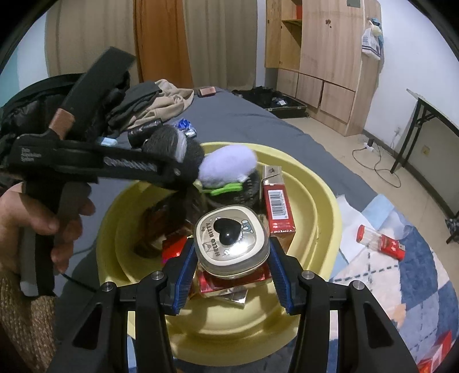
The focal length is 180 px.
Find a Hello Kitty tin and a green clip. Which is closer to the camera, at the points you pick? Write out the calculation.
Hello Kitty tin: at (231, 241), depth ≈ 9.9 cm
Green clip: at (224, 188), depth ≈ 15.8 cm
Comparison: 9.9 < 15.8
Closer to the camera: Hello Kitty tin
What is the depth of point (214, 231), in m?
0.105
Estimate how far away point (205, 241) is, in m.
0.102
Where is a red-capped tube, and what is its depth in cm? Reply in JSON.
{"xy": [379, 242], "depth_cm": 15.8}
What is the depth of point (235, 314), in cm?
13.5
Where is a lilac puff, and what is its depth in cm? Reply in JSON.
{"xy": [228, 165], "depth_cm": 15.9}
